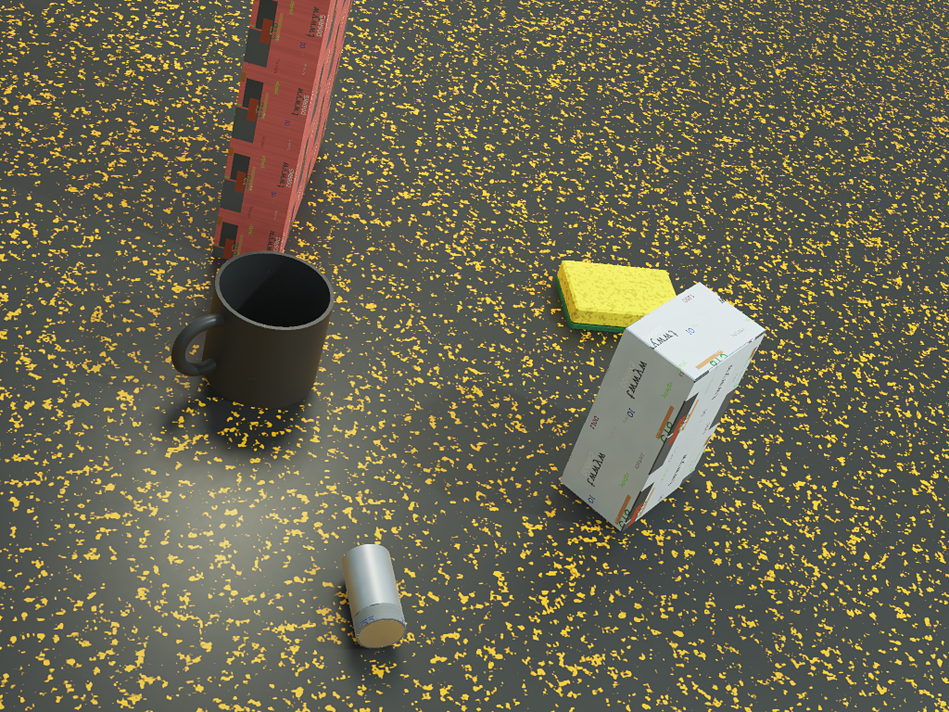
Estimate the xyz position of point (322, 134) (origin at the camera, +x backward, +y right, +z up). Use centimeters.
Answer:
(-129.3, -14.0, 20.2)

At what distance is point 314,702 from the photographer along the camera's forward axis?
879 mm

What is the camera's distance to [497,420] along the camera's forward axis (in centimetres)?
110.8

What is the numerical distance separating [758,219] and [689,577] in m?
0.50

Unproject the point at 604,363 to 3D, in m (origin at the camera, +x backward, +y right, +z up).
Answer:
(-1.191, 0.110, -0.007)

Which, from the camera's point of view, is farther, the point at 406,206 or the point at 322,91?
the point at 406,206

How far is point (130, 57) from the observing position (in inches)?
53.10

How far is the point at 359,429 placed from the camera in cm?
106.2

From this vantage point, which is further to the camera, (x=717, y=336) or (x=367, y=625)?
(x=717, y=336)

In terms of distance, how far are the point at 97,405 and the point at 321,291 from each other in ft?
0.60

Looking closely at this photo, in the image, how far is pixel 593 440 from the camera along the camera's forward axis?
1.03 m

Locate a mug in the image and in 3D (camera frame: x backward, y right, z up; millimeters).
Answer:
(254, 348), at (-1013, -158, 6)

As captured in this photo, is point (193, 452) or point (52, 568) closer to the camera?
point (52, 568)

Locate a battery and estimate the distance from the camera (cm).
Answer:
(373,596), 91.0 cm

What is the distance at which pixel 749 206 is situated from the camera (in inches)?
56.38

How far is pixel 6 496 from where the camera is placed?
935 mm

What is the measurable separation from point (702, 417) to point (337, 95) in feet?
1.84

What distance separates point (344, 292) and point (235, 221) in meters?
0.11

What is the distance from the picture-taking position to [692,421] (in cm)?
101.0
